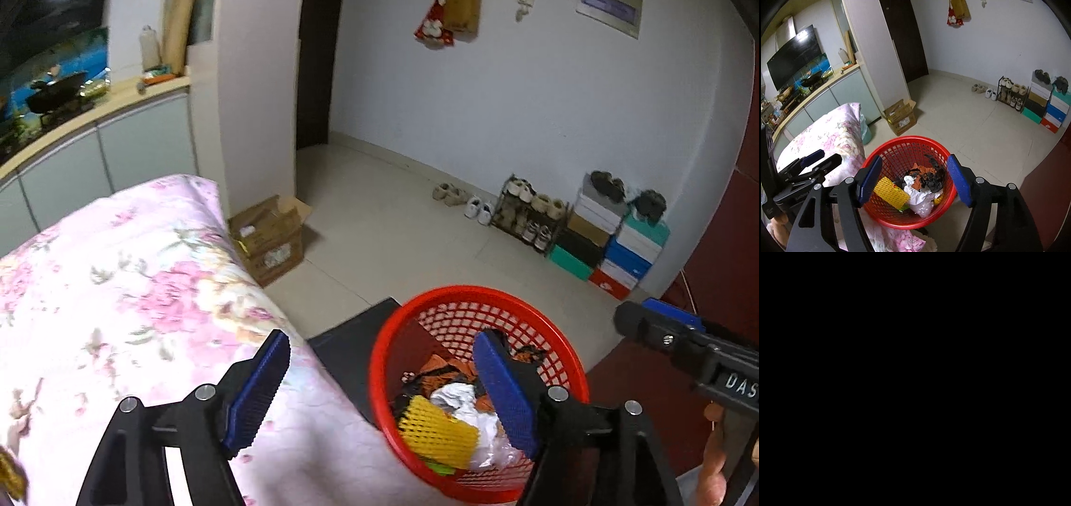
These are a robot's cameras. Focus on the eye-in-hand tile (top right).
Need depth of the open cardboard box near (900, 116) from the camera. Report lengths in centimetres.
around 113.8 centimetres
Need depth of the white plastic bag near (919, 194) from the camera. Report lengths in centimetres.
around 24.3 centimetres
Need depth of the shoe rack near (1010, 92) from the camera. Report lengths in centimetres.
around 104.6 centimetres
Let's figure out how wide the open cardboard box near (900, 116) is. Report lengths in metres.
around 0.284 metres
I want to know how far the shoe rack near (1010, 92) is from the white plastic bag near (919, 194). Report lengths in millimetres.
around 1504 millimetres
